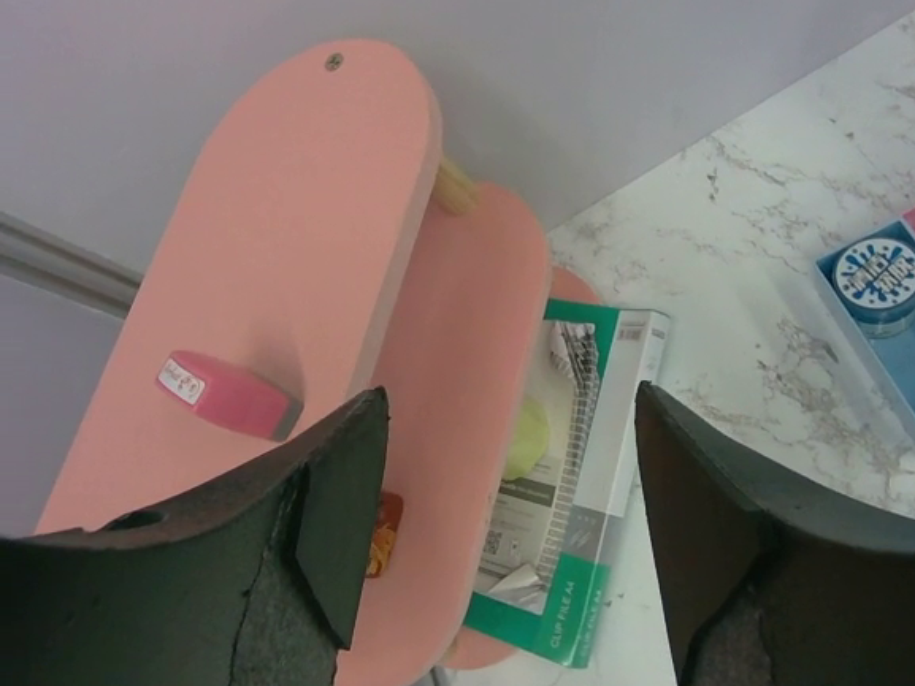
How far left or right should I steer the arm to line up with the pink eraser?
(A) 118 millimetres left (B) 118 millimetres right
(A) 118 millimetres left

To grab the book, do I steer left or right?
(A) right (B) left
(A) right

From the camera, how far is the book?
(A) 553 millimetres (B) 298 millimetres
(A) 553 millimetres

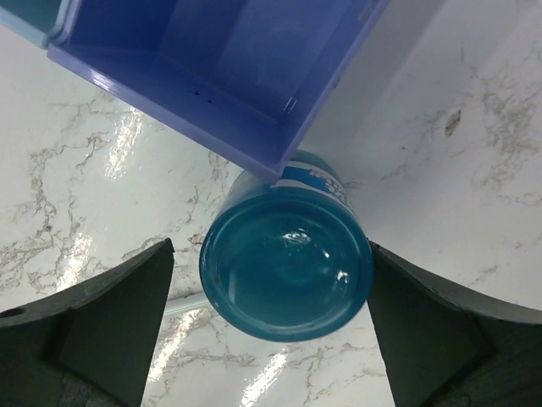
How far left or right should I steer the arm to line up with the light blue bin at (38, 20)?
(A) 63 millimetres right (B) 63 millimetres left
(B) 63 millimetres left

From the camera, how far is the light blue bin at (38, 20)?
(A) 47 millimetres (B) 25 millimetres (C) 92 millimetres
(C) 92 millimetres

